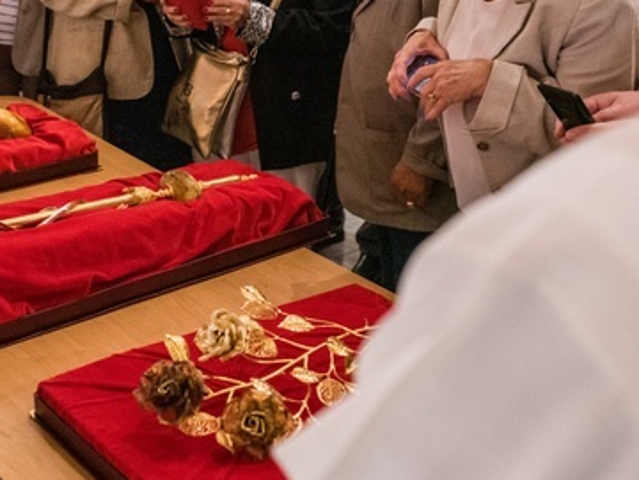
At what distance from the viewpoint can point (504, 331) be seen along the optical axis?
48 cm

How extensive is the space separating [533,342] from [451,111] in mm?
1996

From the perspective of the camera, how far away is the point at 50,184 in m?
2.72

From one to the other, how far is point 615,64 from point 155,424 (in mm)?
1281

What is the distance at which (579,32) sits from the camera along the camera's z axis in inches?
91.0

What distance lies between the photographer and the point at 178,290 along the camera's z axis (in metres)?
2.29

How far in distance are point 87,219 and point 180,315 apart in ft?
1.00

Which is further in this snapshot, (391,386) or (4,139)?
(4,139)

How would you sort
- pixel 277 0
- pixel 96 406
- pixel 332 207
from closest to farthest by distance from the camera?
pixel 96 406 < pixel 277 0 < pixel 332 207

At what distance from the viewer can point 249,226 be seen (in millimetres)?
2449

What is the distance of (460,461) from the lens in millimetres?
502

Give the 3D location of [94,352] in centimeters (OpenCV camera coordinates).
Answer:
(-44, 22, 201)

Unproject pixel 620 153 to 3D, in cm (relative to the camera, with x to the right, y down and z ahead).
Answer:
(14, -4, 50)

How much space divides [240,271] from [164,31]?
1.53 meters

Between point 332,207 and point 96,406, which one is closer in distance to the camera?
point 96,406

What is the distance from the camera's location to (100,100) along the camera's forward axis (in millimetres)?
3535

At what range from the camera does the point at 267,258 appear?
2465 millimetres

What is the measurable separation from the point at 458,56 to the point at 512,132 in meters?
0.27

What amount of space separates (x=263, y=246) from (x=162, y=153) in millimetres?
1468

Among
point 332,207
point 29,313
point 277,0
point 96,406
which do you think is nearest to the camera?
point 96,406

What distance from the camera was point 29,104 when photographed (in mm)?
3167

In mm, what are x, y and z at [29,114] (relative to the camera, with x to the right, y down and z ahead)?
(-857, -369, 3009)

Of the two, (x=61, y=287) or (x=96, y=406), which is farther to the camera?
(x=61, y=287)
